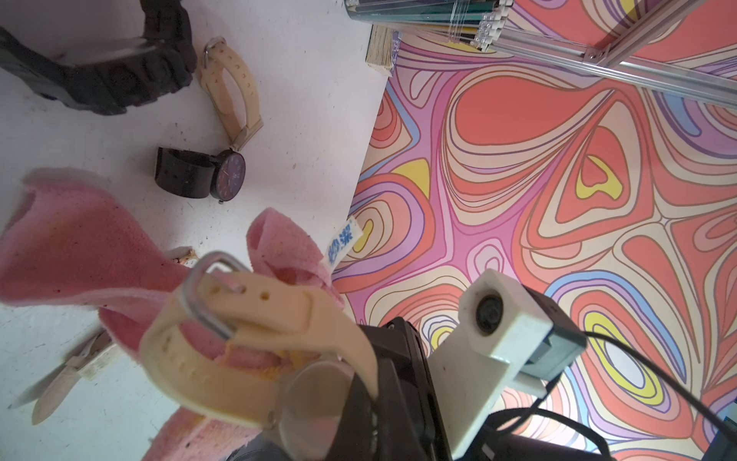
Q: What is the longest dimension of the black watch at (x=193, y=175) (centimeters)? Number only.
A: 7.1
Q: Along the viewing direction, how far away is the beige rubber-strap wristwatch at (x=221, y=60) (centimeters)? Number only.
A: 16.9
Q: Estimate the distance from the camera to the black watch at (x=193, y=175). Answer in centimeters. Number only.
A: 17.0
